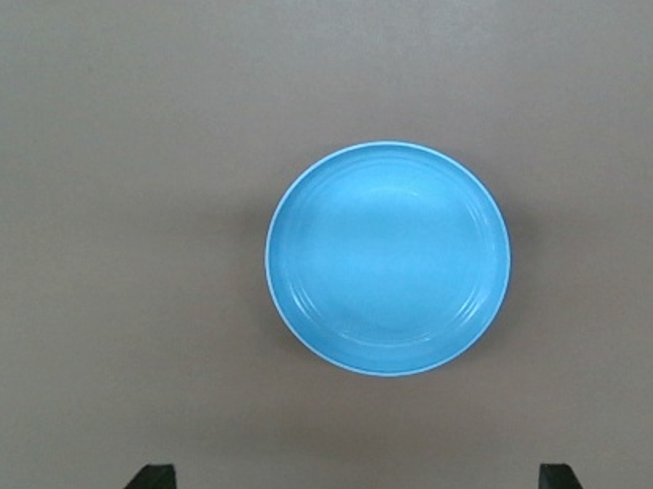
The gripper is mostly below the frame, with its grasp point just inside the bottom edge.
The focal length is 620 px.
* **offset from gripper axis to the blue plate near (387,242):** Right by 0.1 cm and up by 3.4 cm.
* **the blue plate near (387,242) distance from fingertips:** 35.3 cm.
